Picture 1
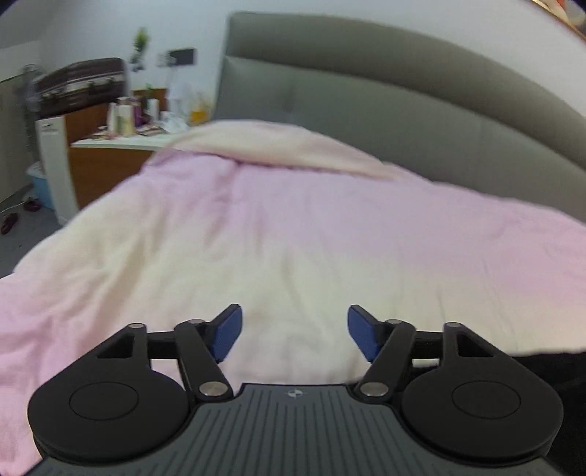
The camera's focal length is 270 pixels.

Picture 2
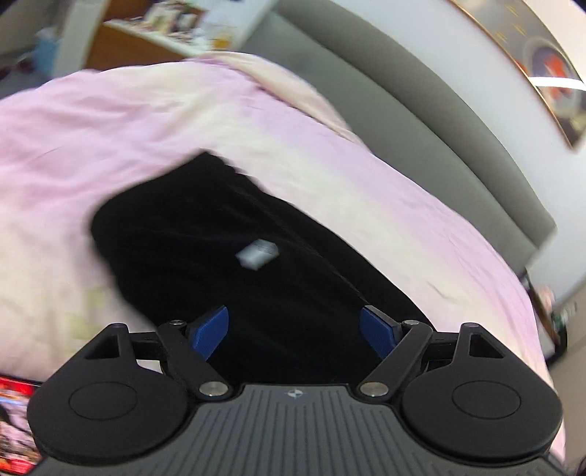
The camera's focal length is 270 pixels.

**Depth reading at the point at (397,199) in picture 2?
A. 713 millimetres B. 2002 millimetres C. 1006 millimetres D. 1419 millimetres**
A

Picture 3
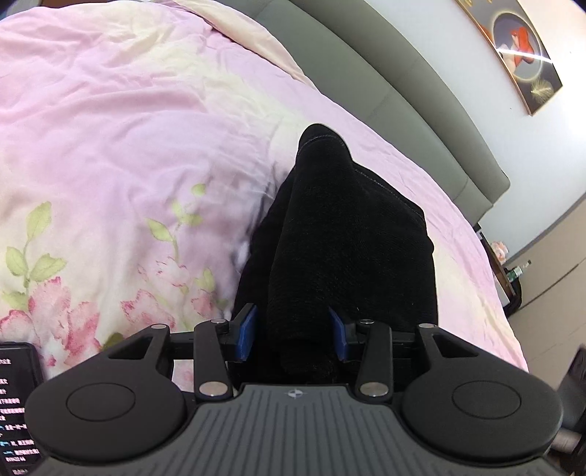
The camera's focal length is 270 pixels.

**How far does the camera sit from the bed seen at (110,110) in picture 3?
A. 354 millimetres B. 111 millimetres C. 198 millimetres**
C

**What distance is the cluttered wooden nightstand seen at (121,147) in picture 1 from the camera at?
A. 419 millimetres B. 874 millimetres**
B

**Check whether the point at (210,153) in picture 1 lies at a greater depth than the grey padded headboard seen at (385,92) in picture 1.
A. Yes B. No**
B

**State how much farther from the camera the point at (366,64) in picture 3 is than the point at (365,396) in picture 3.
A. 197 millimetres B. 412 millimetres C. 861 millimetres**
C

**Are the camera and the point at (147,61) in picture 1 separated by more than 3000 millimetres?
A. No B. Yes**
A

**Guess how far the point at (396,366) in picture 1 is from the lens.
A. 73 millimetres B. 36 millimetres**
A

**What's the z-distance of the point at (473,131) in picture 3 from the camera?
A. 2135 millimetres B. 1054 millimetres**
B

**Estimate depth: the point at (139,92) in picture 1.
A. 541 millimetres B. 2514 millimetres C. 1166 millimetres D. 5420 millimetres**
C

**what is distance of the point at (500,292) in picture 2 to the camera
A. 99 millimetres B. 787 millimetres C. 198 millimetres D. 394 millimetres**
B

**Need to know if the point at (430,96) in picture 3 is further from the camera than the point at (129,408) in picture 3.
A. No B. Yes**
B

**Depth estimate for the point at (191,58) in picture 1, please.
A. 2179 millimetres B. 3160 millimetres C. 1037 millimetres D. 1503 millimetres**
C

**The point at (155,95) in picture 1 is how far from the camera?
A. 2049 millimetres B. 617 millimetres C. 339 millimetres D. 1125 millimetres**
D

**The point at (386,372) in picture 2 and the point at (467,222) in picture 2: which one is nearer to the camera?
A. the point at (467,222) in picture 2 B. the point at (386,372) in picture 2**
B

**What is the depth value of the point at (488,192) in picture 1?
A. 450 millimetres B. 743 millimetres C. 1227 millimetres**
B

